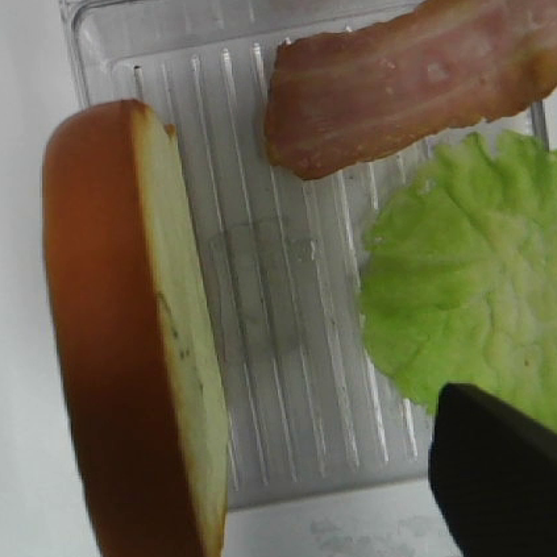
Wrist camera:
Is the bacon strip seen at [491, 42] left or right of the robot hand?
A. left
B. right
=> B
Distance from the jaw tips to the bacon strip seen at [491, 42] along the approach axis?
A. 10.7 cm
B. 6.7 cm
C. 27.2 cm
D. 17.1 cm
=> A
